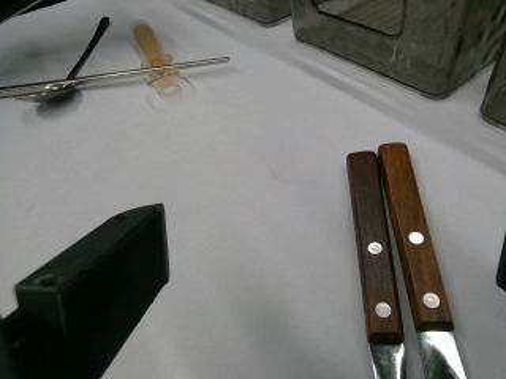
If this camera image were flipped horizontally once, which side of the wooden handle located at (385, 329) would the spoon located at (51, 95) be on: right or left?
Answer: right
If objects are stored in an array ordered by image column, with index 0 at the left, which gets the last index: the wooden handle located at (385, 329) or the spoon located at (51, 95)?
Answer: the wooden handle
